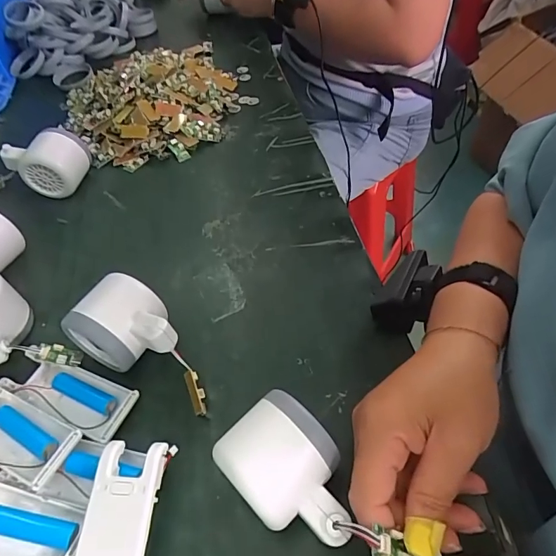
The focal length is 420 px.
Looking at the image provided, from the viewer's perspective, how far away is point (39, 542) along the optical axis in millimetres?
245

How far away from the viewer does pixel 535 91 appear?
116.3 cm

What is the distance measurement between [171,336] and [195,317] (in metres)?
0.054

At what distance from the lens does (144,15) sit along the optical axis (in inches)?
27.86

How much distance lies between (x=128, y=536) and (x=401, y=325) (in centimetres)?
22.2

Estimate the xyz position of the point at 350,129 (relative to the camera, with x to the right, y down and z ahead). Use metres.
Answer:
(0.134, -0.274, 0.763)

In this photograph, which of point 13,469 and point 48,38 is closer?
point 13,469

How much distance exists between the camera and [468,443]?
0.704 ft

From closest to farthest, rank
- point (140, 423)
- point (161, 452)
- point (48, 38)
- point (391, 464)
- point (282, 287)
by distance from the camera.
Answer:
point (391, 464) < point (161, 452) < point (140, 423) < point (282, 287) < point (48, 38)

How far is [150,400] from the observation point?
0.310 meters

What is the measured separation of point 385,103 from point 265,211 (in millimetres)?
441

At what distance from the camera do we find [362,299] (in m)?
0.348

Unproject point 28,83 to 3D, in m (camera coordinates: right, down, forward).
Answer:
(-0.379, -0.295, 0.635)

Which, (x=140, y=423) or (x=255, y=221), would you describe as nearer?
(x=140, y=423)

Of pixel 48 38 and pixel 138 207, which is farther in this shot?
pixel 48 38

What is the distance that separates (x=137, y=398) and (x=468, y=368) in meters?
0.223

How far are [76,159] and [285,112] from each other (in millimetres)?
257

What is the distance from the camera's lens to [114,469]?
261 mm

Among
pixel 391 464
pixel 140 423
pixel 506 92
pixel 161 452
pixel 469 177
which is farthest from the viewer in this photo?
pixel 469 177

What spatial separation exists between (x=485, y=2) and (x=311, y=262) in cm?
186.5

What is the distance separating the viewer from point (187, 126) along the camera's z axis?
0.508 metres

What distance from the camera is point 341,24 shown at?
1.984ft

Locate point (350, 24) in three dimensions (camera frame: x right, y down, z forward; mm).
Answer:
(107, -375, 607)
